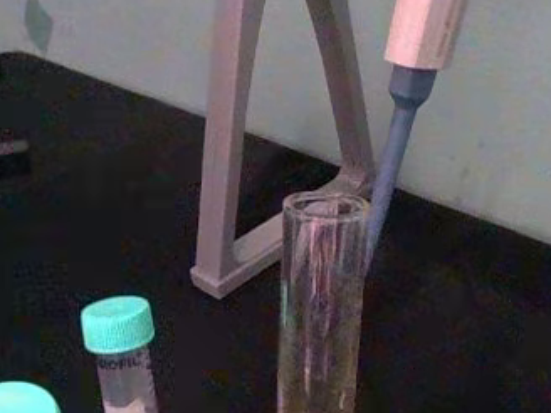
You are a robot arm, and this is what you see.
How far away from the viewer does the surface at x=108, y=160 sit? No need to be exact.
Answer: 56 cm.
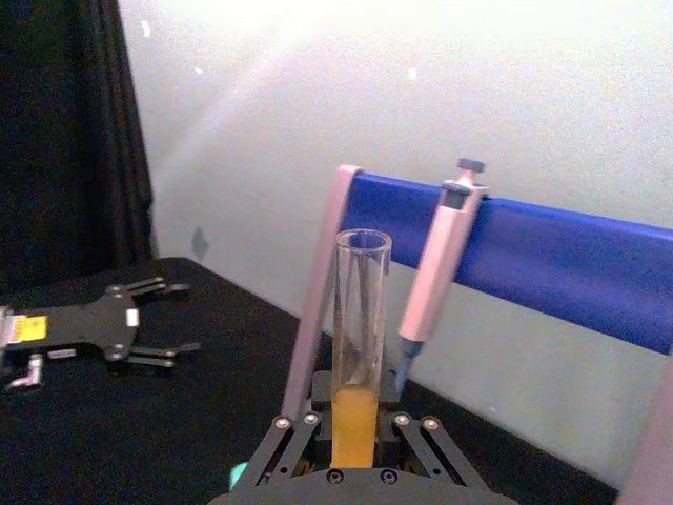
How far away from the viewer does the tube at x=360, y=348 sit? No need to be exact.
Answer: 13 cm.
